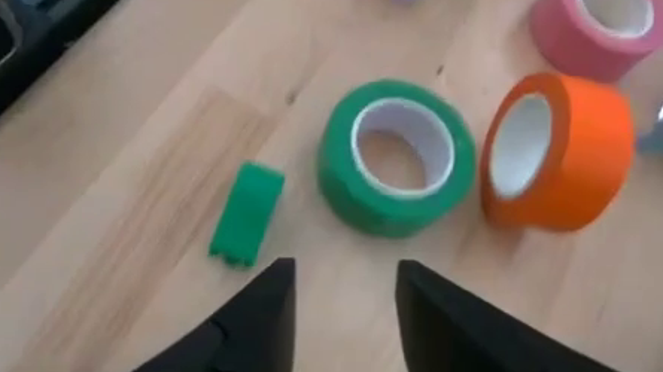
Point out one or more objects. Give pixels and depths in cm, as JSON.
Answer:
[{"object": "green tape roll", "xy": [395, 155], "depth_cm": 21.7}, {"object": "pink roll", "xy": [599, 15], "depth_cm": 26.0}, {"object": "small green stapler", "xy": [246, 215], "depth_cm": 17.7}, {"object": "orange roll", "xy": [554, 149], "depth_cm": 17.1}]

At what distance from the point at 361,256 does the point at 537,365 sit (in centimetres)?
13.7

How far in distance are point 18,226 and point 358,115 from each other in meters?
0.137

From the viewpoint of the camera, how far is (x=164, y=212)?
0.617ft

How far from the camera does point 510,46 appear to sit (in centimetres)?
25.6

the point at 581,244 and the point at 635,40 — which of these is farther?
the point at 635,40

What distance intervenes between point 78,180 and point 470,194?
0.165 metres

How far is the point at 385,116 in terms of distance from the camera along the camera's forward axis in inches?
8.11

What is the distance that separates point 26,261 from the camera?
0.171 m

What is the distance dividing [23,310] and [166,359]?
13.8 cm

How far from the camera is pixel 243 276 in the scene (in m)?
0.185

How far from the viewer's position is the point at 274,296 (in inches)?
3.26

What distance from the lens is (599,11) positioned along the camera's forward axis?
0.850 ft

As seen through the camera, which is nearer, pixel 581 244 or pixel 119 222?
pixel 119 222

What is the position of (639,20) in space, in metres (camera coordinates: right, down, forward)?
(0.154, -0.083, 0.251)

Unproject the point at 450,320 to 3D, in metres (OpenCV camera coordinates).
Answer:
(0.018, 0.021, 0.075)

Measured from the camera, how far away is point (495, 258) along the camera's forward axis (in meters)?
0.209
